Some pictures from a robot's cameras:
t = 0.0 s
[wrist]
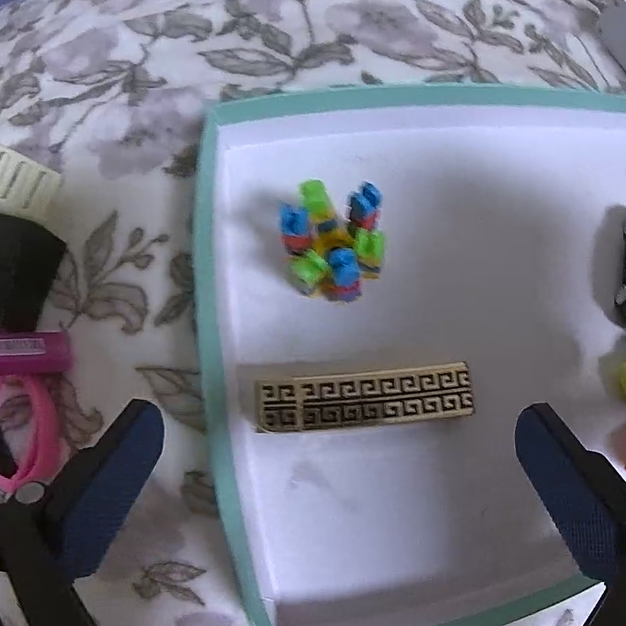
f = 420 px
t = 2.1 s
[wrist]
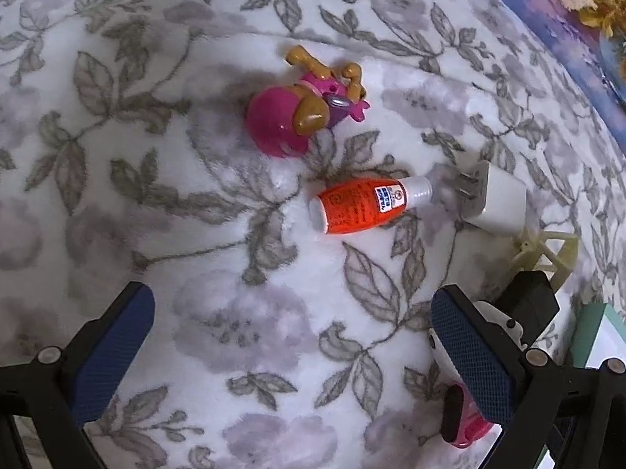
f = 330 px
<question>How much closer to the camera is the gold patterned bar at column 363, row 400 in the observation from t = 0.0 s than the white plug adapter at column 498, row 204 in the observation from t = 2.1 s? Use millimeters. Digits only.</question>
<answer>41</answer>
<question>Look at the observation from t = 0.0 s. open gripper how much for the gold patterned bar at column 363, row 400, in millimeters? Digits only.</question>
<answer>19</answer>
